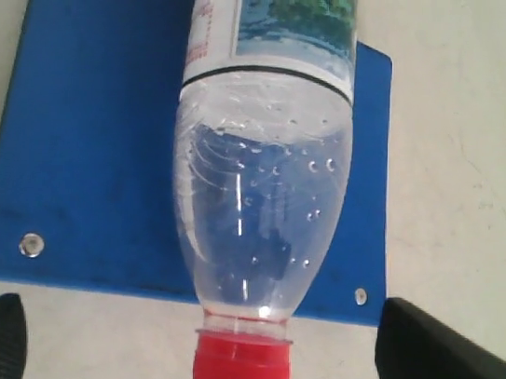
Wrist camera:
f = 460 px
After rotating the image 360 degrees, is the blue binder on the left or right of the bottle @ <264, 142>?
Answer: Left.
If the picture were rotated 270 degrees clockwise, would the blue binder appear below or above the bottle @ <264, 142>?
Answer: Below.
